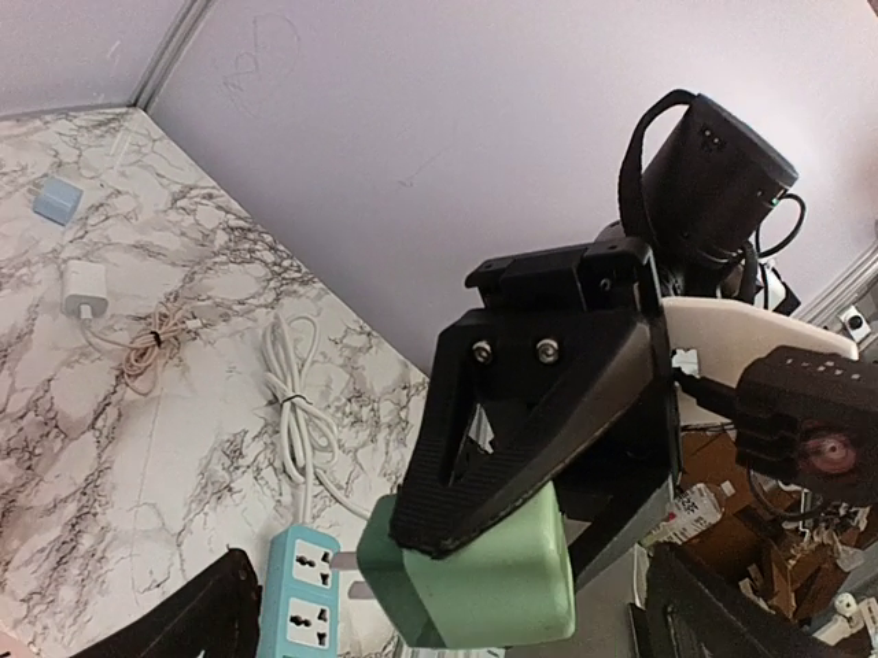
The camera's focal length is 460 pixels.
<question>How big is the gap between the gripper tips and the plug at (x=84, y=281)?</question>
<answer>0.395 metres.</answer>
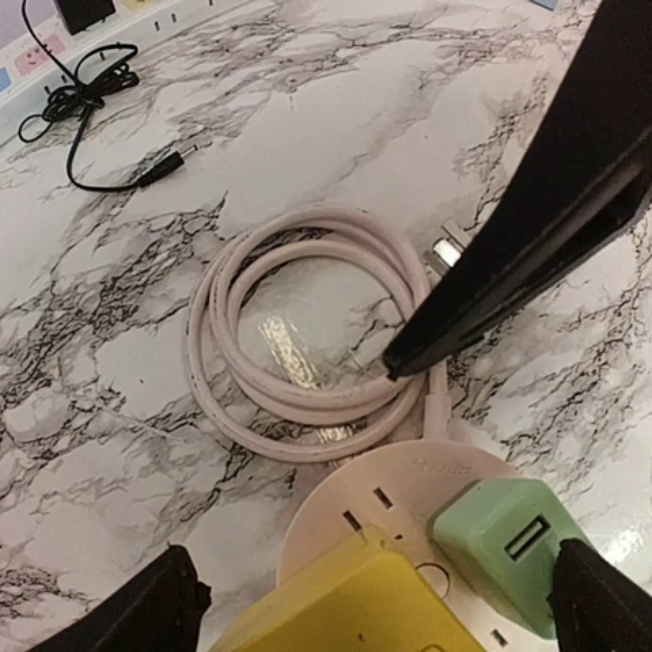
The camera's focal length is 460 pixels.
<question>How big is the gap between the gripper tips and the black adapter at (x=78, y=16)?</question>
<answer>0.345 metres.</answer>
